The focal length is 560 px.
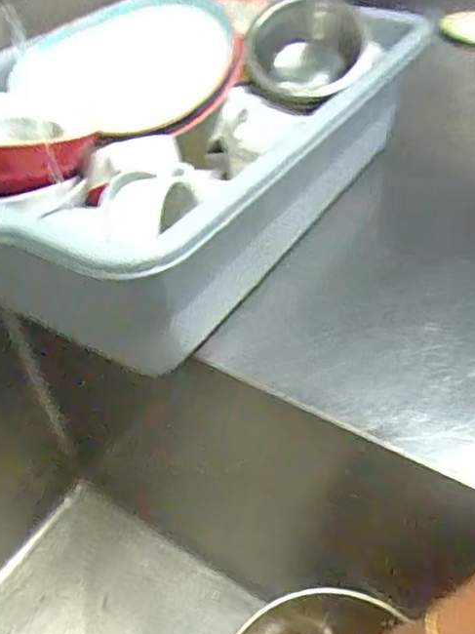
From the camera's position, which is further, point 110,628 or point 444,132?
point 444,132

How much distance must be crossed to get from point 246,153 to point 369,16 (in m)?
0.337

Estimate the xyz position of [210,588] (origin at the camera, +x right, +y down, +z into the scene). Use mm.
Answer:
(-42, 420, 867)

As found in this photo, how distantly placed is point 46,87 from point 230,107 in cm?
32.5

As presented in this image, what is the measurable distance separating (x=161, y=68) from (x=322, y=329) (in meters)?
0.396

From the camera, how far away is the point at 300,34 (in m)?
0.636

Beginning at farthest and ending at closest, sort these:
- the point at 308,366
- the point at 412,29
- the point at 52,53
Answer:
1. the point at 412,29
2. the point at 52,53
3. the point at 308,366

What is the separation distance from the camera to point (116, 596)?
895mm

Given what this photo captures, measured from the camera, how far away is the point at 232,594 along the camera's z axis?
85.6 centimetres

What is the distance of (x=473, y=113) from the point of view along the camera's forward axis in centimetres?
100.9

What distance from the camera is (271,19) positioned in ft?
2.030

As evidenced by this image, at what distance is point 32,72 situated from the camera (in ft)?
2.347

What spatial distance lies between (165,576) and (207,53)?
766mm

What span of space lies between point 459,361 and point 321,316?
138mm

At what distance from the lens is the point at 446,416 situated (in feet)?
1.580

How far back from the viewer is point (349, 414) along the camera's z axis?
48.9 centimetres

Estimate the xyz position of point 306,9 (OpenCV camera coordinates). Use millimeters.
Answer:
(76, -339, 620)

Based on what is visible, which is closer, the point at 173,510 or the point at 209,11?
the point at 209,11

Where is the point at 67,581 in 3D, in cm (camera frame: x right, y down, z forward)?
(-27.6, 43.1, 91.6)

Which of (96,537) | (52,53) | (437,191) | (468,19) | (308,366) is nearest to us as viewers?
(308,366)

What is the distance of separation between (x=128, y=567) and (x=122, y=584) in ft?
0.088

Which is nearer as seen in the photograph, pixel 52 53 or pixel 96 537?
pixel 52 53

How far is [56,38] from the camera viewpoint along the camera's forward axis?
689 millimetres
